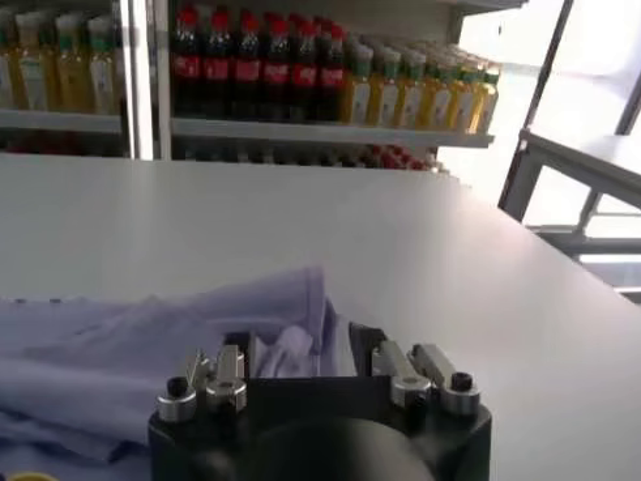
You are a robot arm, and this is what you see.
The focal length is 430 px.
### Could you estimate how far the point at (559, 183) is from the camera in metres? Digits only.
2.19

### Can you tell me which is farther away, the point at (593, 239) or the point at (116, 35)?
point at (593, 239)

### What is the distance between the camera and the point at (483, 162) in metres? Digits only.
1.87

